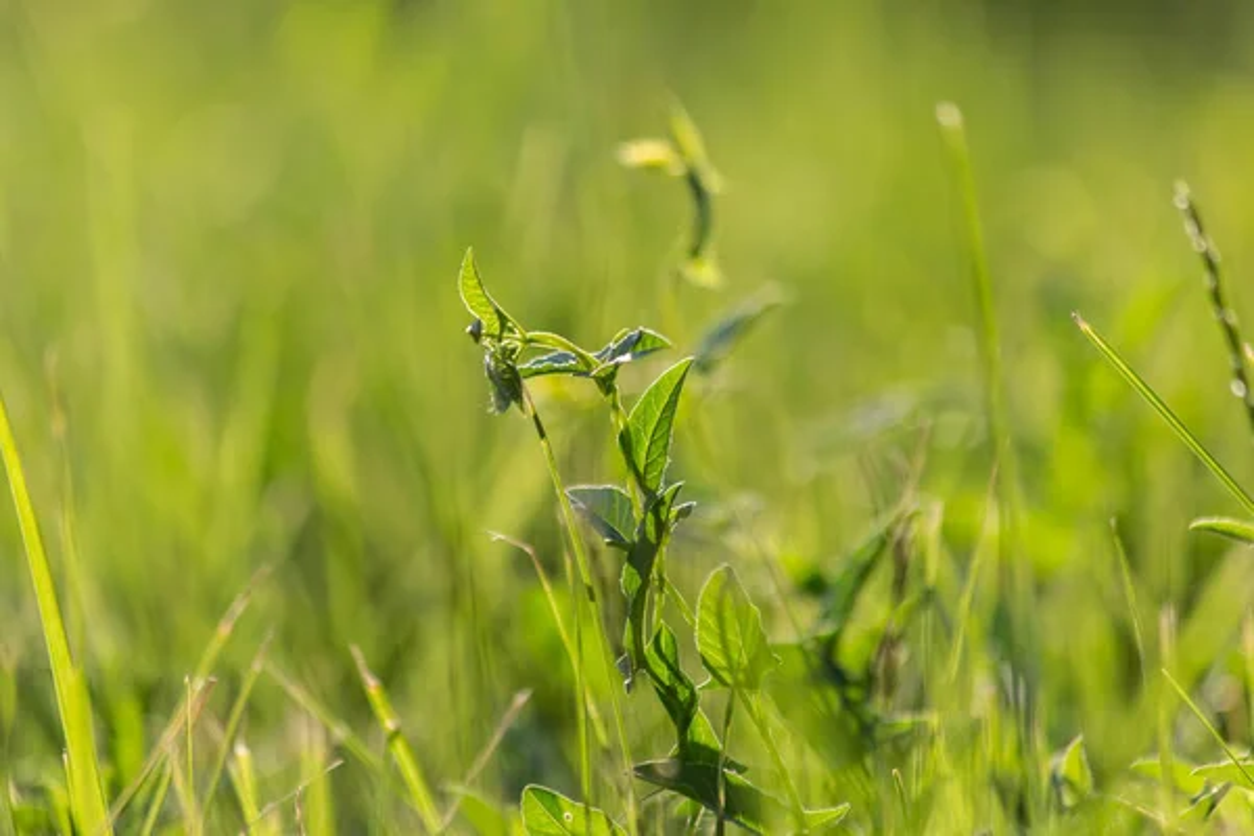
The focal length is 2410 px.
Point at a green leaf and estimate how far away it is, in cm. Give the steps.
Position in the image: (644, 573)
Edge pixels: (625, 684), (667, 488)
Size in pixels = √((667 − 625)² + (684 − 488)²) = 200 px
Real size ≈ 4.5 cm
Depth = focal length × real size / size in pixels = 2410 × 4.5 / 200 = 54.2 cm
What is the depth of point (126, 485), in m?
0.85
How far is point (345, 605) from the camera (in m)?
0.80
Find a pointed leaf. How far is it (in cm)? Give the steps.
Position in the image: (653, 427)
Edge pixels: (642, 485), (678, 362)
Size in pixels = √((678 − 642)² + (485 − 362)²) = 128 px
Real size ≈ 2.9 cm
Depth = focal length × real size / size in pixels = 2410 × 2.9 / 128 = 54.6 cm
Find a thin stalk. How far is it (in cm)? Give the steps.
Position in the image: (1000, 454)
Edge pixels: (956, 109), (1037, 805)
Size in pixels = √((1037 − 956)² + (805 − 109)²) = 701 px
Real size ≈ 19.1 cm
Depth = focal length × real size / size in pixels = 2410 × 19.1 / 701 = 65.7 cm
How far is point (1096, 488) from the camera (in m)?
0.79
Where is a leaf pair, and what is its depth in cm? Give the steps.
Position in the image: (600, 358)
Edge pixels: (519, 373), (669, 341)
Size in pixels = √((669 − 519)² + (373 − 341)²) = 153 px
Real size ≈ 3.5 cm
Depth = focal length × real size / size in pixels = 2410 × 3.5 / 153 = 55.1 cm
